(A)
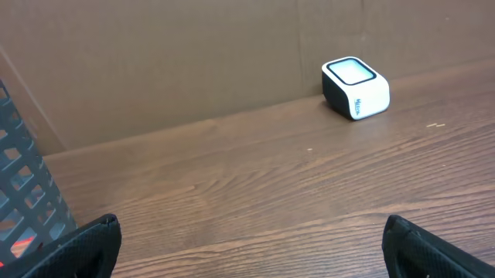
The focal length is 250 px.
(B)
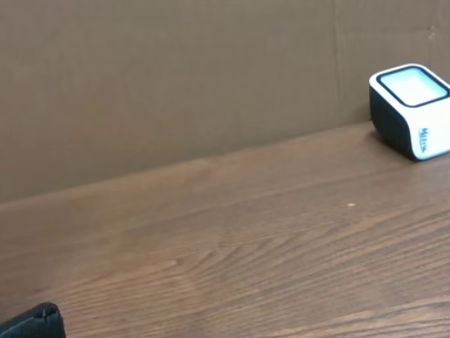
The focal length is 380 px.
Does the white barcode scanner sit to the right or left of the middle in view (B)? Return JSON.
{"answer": "right"}
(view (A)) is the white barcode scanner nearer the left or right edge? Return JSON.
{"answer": "right"}
